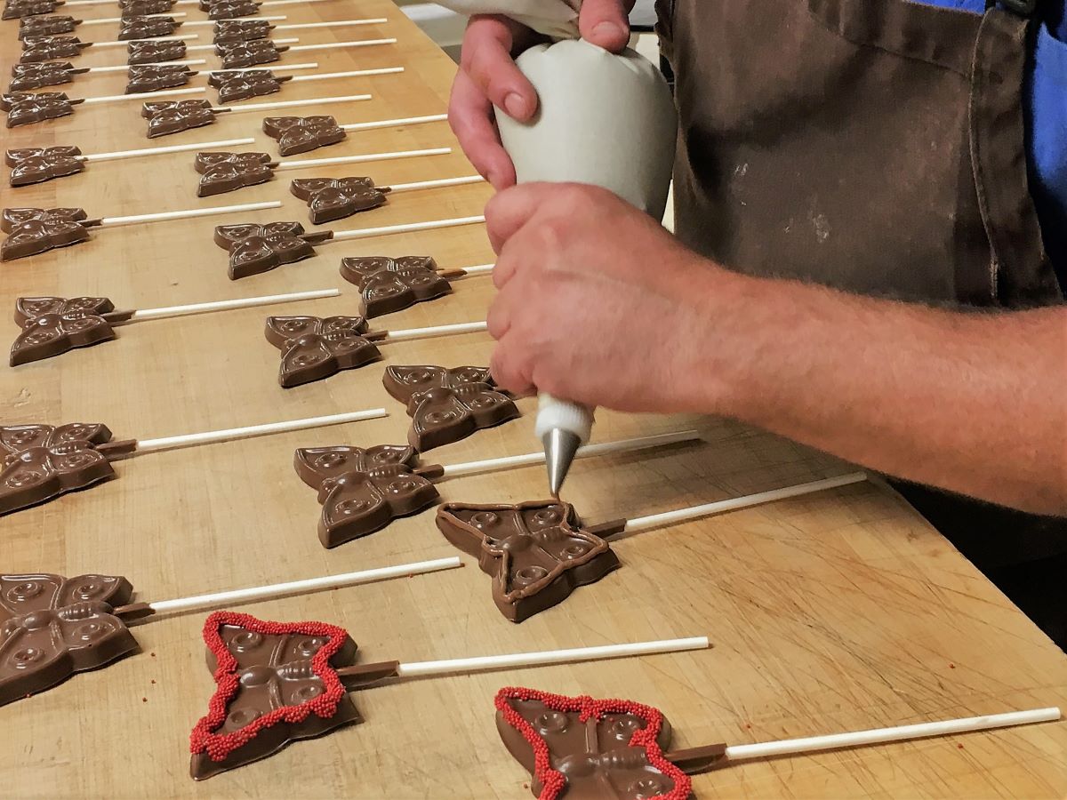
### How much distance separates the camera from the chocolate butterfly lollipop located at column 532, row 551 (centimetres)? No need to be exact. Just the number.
52

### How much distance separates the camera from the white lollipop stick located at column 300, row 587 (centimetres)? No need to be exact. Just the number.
51

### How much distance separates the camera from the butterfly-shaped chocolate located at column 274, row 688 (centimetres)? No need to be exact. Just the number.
47

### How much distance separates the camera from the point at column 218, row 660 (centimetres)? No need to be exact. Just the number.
48

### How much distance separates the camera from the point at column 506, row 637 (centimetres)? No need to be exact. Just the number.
49

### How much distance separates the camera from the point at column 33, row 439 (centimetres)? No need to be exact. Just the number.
58

